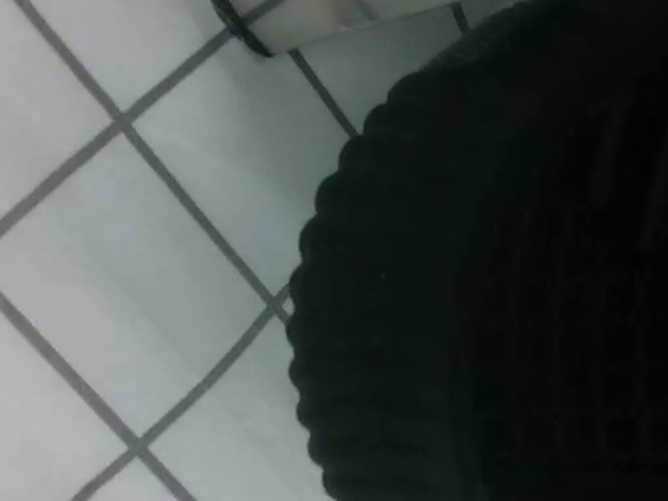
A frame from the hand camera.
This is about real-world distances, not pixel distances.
From the spot at pixel (207, 428) to the spot at pixel (171, 25) it is 8.0 cm.
Going straight from the spot at pixel (482, 3) to the spot at pixel (167, 221) covers 9.1 cm.
Of the two, the spot at pixel (171, 25) and the spot at pixel (334, 243), the one nearest the camera is the spot at pixel (334, 243).
